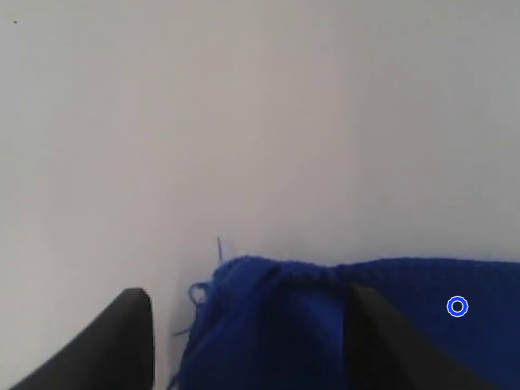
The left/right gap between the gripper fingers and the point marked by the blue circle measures 5.8cm right.
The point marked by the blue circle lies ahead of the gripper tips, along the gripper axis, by 2.5cm.
